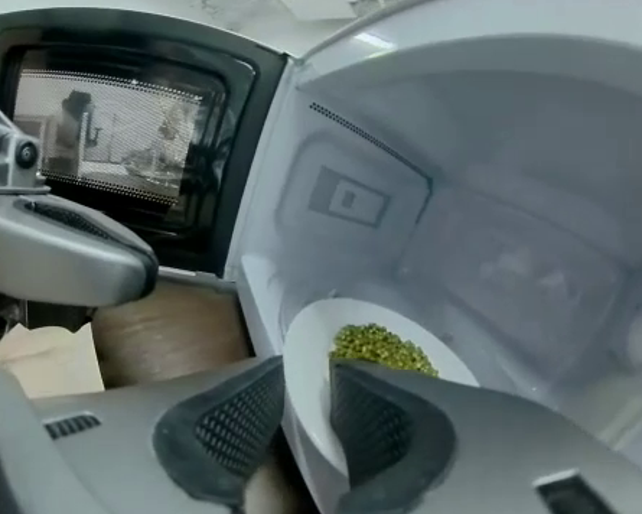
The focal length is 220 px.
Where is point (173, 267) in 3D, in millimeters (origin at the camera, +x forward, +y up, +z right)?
(208, -13, -159)

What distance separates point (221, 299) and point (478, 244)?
33.3 centimetres

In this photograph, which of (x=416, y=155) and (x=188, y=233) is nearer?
(x=188, y=233)

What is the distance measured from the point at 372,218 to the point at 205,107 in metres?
0.259

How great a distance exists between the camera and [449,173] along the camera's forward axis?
26.8cm

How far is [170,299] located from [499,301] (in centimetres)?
38.3

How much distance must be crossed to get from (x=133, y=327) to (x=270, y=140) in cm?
20.3

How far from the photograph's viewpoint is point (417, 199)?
322 mm

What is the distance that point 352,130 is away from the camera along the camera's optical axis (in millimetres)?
207

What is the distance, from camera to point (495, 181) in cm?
21.1

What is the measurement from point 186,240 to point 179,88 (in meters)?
0.148

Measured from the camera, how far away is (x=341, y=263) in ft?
1.003

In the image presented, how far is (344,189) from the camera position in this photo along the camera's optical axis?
10.71 inches

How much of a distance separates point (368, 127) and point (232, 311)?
0.240 metres

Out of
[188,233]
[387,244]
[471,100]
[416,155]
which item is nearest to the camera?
[471,100]

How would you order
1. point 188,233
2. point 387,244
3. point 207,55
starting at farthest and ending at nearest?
point 387,244
point 188,233
point 207,55

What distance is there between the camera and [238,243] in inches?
8.53

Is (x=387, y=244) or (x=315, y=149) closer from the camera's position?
(x=315, y=149)

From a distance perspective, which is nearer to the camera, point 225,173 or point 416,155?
point 225,173

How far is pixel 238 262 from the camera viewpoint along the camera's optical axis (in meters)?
0.223

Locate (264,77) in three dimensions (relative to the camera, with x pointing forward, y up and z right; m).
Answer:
(0.155, 0.159, -0.048)

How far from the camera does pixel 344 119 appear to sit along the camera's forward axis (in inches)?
7.58

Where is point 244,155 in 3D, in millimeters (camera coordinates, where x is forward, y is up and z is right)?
(184, 95, -71)
